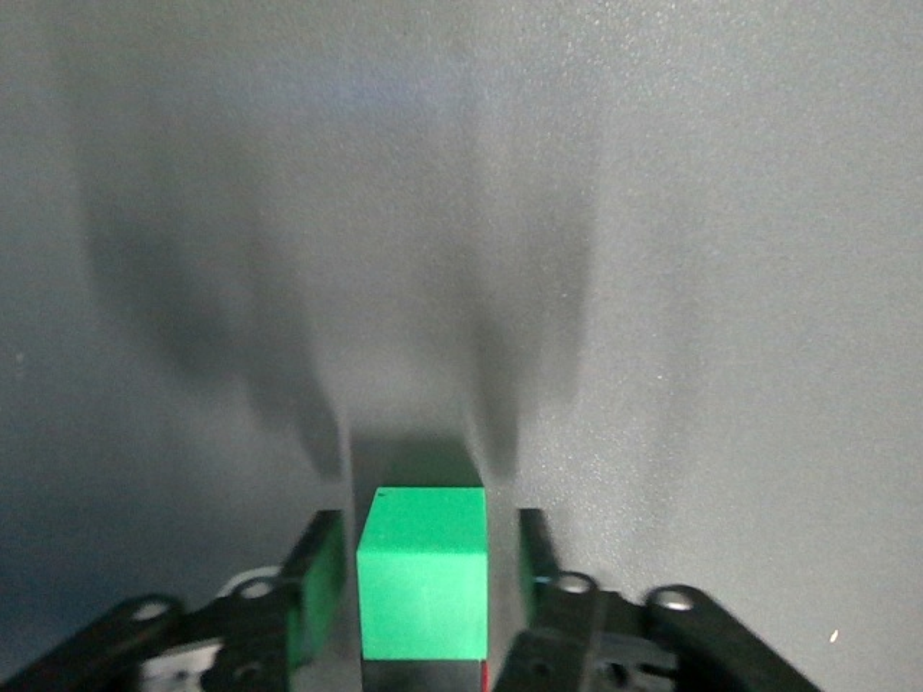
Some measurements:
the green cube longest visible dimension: 47 millimetres
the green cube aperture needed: 32 millimetres
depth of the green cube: 136 millimetres
